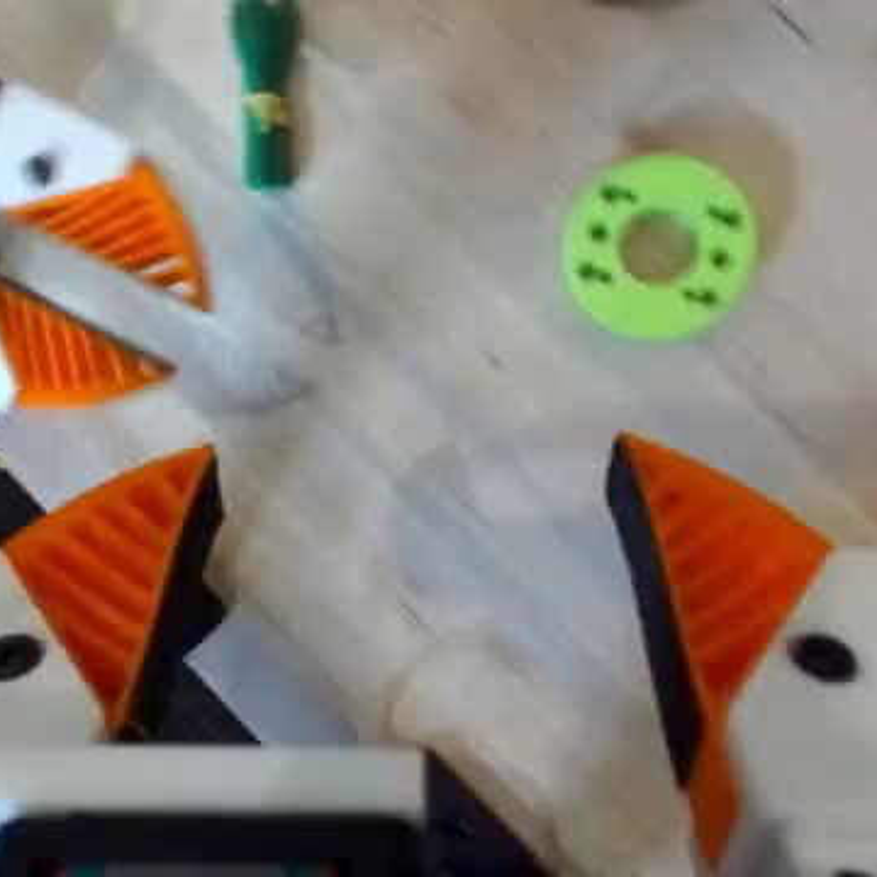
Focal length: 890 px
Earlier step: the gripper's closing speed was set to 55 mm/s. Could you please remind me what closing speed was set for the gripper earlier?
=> The gripper's closing speed was set to 55 mm/s.
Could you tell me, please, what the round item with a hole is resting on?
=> A pale wood-look surface.
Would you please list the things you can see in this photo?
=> I can see a lime-green ring with dark markings, a dark-green bundle with a yellowish band, and orange and white gripper fingers above a pale wood-look surface.
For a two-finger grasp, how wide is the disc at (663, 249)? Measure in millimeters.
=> 88 millimetres
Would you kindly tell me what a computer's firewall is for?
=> Filtering network traffic to block unwanted connections.
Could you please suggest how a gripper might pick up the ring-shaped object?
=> Grasp it gently by its outer edges.
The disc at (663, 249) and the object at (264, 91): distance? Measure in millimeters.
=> 216 millimetres
